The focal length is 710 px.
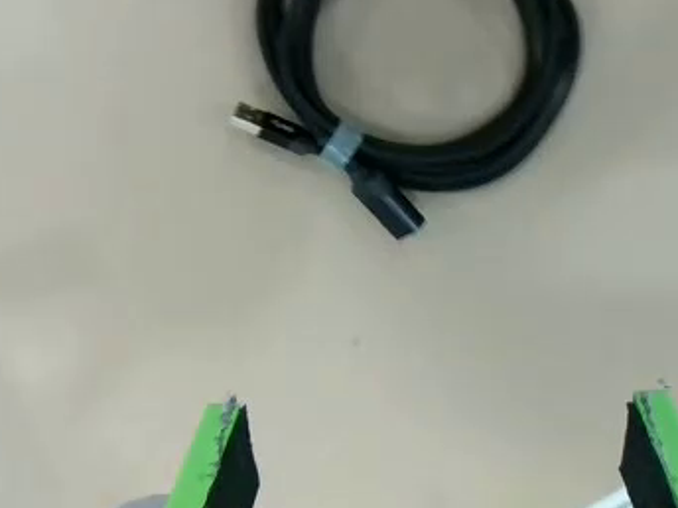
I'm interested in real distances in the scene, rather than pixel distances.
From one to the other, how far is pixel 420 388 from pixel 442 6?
0.18 meters

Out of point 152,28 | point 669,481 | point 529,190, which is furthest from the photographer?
point 529,190

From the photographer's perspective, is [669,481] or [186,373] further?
[186,373]

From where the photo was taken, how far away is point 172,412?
0.33 meters

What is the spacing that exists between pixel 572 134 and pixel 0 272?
0.899 ft

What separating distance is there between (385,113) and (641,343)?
17.2 centimetres

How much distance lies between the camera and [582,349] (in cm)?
33.2

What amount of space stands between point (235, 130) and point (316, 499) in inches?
7.04

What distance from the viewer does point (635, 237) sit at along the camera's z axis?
12.76 inches

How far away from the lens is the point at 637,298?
330 millimetres

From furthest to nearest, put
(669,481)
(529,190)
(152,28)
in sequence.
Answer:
(529,190) → (152,28) → (669,481)

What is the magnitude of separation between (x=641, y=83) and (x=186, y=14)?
8.40 inches

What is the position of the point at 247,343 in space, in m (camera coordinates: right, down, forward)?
(-0.042, 0.041, 0.322)

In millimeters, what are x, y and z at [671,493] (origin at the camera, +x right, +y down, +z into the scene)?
(52, 40, 102)

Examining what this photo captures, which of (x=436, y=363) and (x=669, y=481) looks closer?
(x=669, y=481)

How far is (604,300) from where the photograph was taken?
32.9 centimetres

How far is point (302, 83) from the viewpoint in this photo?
0.29 metres

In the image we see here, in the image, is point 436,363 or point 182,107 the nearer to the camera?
point 182,107

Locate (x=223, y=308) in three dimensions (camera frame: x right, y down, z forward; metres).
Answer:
(-0.052, 0.024, 0.318)

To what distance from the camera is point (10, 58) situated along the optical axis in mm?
293

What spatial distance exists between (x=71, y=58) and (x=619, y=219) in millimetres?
265

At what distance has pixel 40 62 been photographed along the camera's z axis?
294mm

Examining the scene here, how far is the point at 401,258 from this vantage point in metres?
0.32
